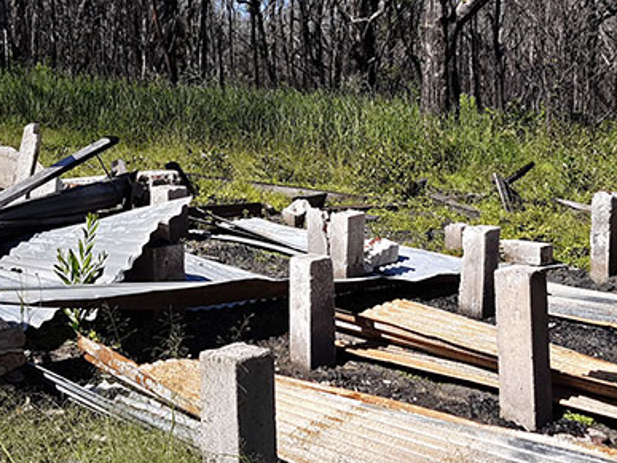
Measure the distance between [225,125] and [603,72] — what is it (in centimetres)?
1227

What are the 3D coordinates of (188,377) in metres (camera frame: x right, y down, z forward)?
(-0.53, 0.64, 3.75)

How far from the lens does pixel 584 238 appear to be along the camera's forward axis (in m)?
7.36

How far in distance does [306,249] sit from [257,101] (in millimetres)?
7761

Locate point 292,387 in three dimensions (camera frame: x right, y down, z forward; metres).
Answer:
(-0.07, 0.67, 3.71)

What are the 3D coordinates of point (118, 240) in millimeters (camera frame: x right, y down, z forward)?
(-1181, 54, 5302)

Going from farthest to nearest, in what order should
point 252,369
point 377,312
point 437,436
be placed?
point 377,312
point 437,436
point 252,369

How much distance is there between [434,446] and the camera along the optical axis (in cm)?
294

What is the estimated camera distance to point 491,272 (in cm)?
531

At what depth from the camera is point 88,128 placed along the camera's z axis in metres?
12.7

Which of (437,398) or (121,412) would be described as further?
(437,398)

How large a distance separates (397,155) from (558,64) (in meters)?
10.9

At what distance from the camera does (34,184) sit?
631 cm

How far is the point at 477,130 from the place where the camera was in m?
12.0

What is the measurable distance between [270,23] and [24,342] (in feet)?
79.8

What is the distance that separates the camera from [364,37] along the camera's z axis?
16.3 m

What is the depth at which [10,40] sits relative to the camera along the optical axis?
65.0 ft

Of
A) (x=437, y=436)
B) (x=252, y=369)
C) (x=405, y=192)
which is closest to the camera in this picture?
(x=252, y=369)

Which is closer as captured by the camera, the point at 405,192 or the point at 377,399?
the point at 377,399

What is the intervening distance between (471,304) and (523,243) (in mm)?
859

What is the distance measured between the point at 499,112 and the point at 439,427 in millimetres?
10880

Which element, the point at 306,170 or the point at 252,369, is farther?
the point at 306,170

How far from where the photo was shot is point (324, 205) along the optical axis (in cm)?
840
